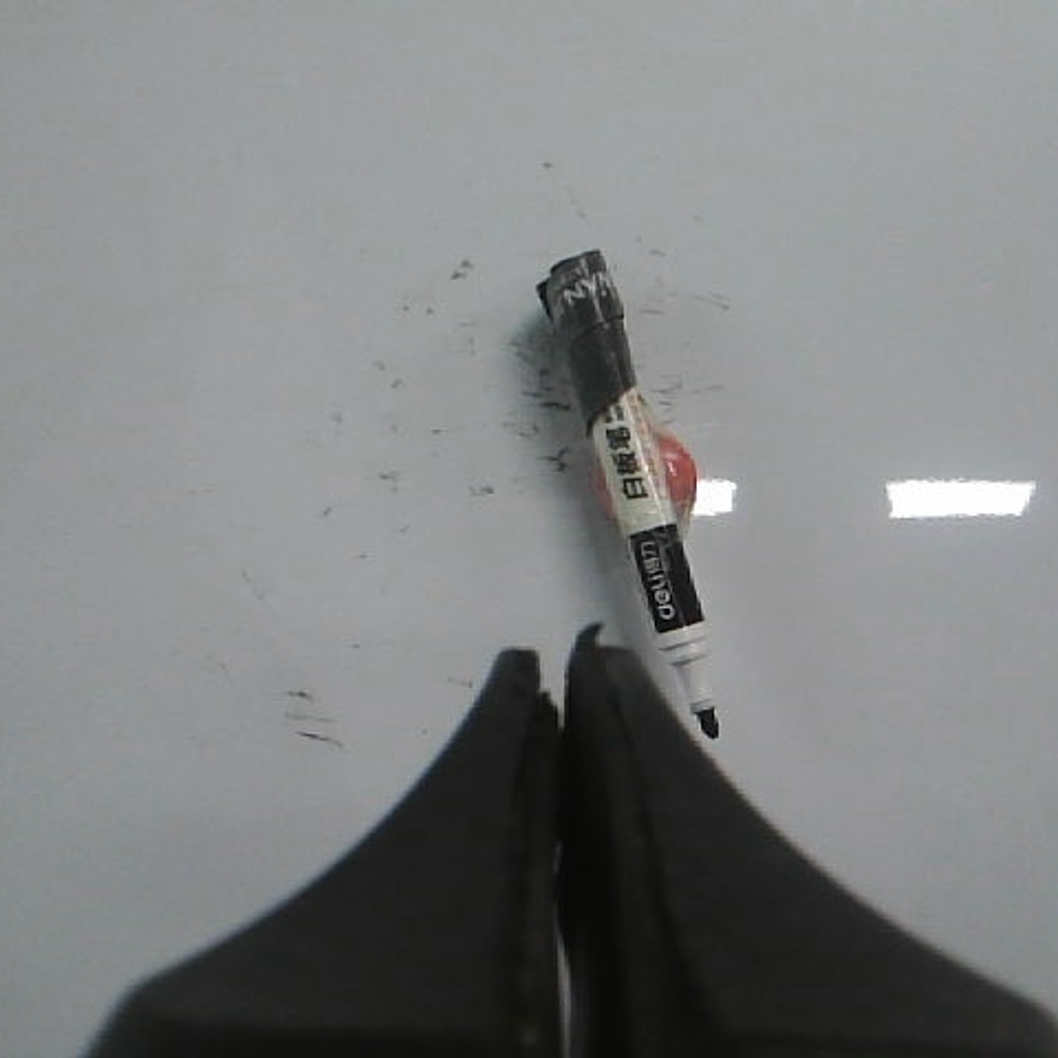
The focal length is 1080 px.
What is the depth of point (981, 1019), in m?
0.058
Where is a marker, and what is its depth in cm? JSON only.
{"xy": [583, 307], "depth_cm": 29.8}
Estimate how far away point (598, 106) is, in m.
0.331
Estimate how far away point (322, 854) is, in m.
0.317
